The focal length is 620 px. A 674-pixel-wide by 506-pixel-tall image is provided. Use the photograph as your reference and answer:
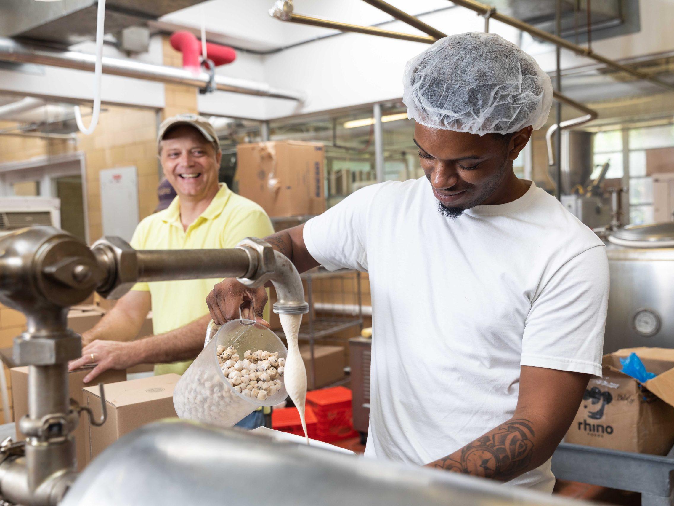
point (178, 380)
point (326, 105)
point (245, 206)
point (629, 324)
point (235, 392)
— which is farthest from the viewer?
point (326, 105)

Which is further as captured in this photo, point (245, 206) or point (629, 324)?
point (629, 324)

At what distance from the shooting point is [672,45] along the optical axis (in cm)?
364

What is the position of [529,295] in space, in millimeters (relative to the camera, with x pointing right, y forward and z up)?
(331, 1059, -72)

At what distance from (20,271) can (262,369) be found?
53 centimetres

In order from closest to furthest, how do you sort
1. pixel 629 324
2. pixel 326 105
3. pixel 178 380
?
pixel 178 380
pixel 629 324
pixel 326 105

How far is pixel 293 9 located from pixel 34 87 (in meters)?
3.26

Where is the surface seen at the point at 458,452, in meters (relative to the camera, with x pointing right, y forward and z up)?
(0.18, 0.92, -0.30)

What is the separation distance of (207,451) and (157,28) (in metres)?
4.67

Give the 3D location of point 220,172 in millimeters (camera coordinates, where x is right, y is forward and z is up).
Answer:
(-898, 4792, 622)

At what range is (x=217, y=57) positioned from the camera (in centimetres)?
453

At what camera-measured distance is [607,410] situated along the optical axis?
176 centimetres

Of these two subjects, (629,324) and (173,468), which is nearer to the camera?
(173,468)

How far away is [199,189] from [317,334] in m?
2.39

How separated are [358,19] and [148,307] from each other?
3384 millimetres

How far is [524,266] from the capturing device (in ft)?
3.53

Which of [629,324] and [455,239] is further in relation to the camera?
[629,324]

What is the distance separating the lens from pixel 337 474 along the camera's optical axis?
41 cm

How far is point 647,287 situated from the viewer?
263cm

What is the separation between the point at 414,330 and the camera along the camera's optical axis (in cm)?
117

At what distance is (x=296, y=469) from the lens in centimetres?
42

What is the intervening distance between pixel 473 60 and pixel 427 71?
9 centimetres

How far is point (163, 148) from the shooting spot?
6.79 feet
